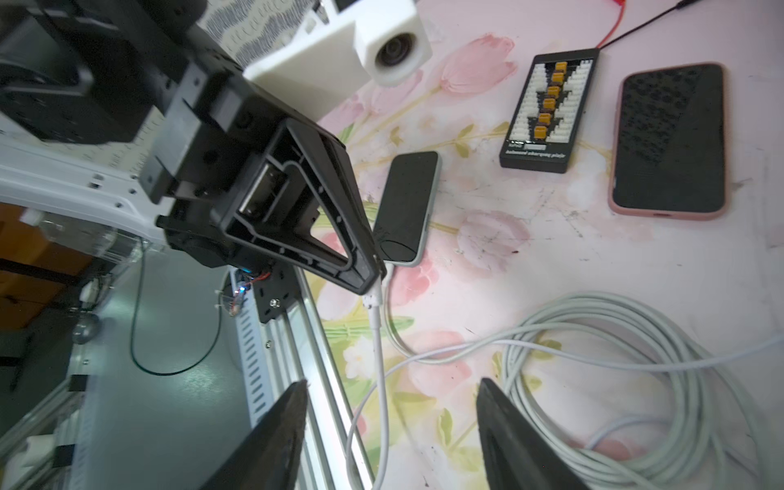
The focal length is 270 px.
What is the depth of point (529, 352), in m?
0.241
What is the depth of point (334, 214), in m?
0.129
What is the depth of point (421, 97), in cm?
43.3
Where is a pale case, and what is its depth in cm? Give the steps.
Position in the image: (407, 207)
Opposite edges: (393, 264), (416, 152)
Size in the image = √((416 - 393)² + (264 - 152)²) = 114 px
True size ≈ 15.0 cm
Distance from the camera = focal length × true size / size in the image = 270 × 15.0 / 114 = 35.5 cm
